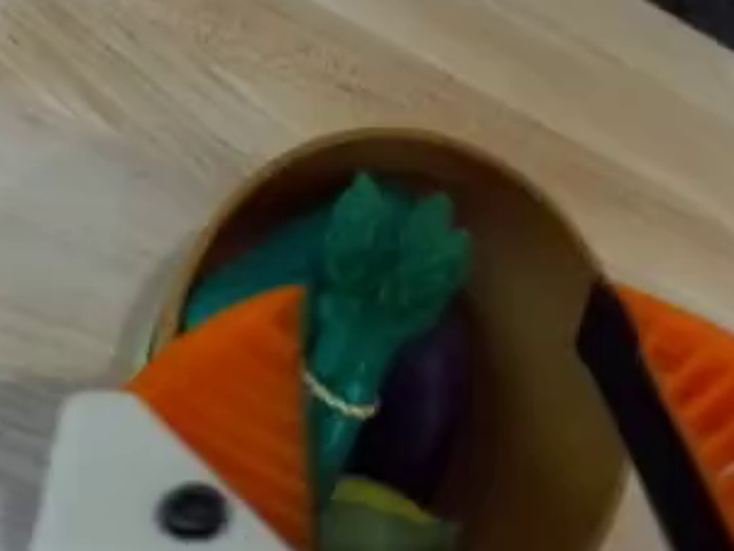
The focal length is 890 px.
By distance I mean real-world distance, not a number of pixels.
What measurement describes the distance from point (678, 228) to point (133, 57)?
0.264 metres

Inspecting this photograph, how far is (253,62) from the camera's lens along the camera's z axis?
1.200 ft

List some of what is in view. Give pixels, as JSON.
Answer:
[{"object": "vegetable", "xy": [375, 302]}]

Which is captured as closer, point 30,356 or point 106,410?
point 106,410

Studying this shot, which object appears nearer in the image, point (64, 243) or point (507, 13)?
point (64, 243)

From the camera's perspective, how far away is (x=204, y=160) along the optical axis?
0.343 metres

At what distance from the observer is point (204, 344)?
0.496 ft

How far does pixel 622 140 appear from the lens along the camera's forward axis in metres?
0.447

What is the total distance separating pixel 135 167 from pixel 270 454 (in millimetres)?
224

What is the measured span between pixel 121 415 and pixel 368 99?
0.279 meters

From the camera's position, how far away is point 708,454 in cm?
14.1

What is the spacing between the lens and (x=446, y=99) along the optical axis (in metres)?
0.407

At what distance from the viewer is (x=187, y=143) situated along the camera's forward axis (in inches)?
13.46

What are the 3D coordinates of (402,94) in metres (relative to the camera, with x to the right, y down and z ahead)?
(0.014, -0.078, 0.396)

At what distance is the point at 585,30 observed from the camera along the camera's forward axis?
45.7 cm

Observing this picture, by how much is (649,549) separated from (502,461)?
11.5cm

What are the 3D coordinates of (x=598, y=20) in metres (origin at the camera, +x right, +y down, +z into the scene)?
(0.109, -0.122, 0.462)

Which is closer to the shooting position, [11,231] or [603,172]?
[11,231]
